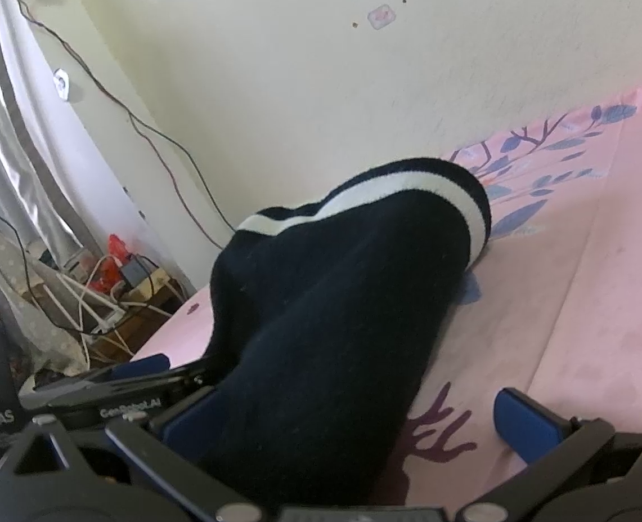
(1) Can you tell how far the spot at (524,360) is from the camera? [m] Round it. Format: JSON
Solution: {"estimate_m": 0.16}
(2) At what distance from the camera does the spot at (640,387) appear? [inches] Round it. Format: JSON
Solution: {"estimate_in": 4}
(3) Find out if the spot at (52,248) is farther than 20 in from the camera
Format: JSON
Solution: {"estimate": true}
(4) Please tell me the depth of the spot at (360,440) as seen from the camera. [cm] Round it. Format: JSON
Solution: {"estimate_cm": 13}
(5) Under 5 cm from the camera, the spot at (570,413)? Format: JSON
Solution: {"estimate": false}
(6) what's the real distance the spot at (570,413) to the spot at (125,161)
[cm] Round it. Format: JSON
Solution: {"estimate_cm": 86}
